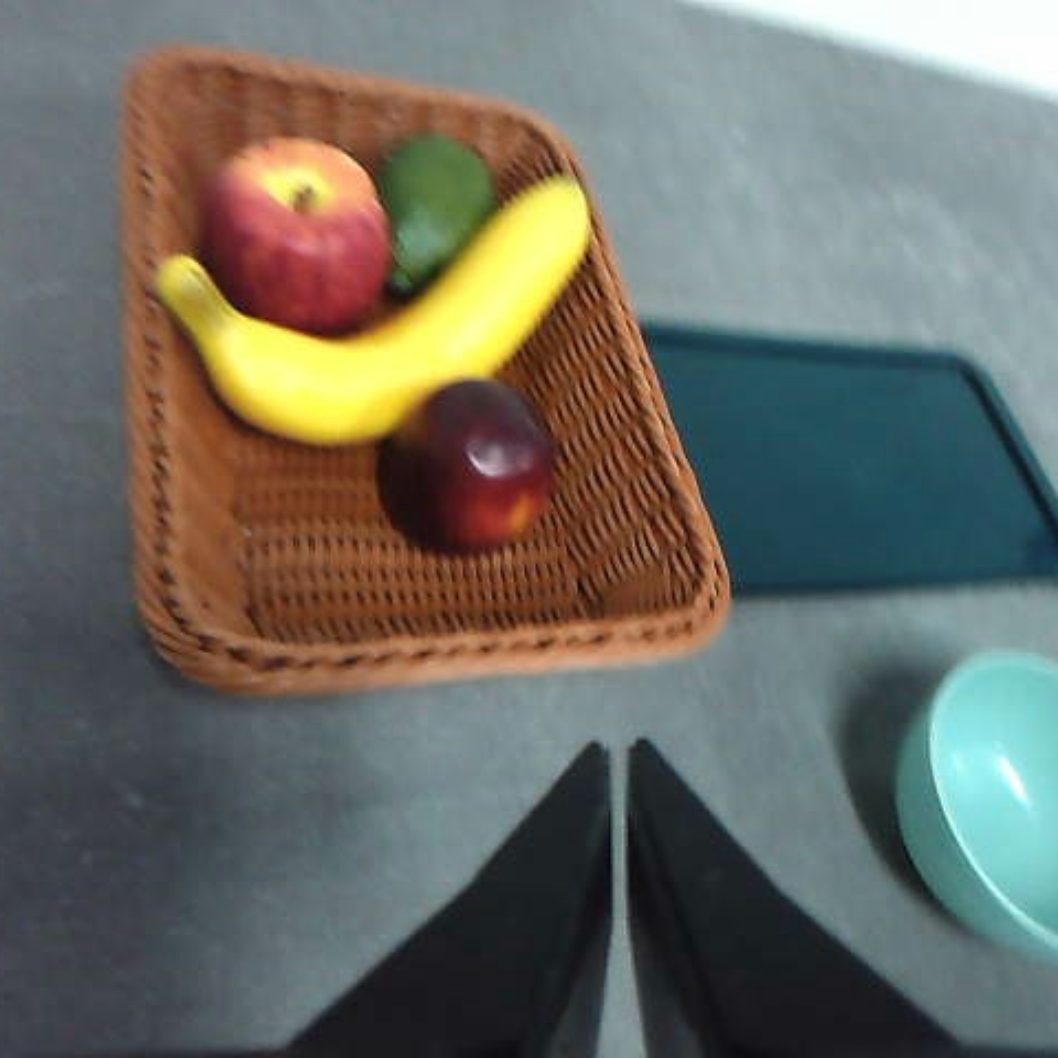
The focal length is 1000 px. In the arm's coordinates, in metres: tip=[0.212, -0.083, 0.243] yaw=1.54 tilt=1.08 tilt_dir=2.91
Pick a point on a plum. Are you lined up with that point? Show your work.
Plum: at (477, 459)
Where the gripper would land, going straight down: below the picture
Error right in the picture ~ 0.001 m
Error up in the picture ~ 0.184 m
Picture right, in the arm's axes = (cos(yaw), sin(yaw)) = (cos(1.54), sin(1.54)) = (0.031, 1.000)
Picture up, in the arm's axes = (-sin(yaw), cos(yaw)) = (-1.000, 0.031)
Move = error right * picture right + error up * picture up = 0.001 * (0.031, 1.000) + 0.184 * (-1.000, 0.031) = (-0.184, 0.007) m
New position = tip + move = (0.212, -0.083) + (-0.184, 0.007) = (0.028, -0.076) m
Length of the move = sqrt((-0.184)**2 + 0.007**2) = 0.184 m
Lined up (within 0.02 m)? 0.184 >= 0.02, so no
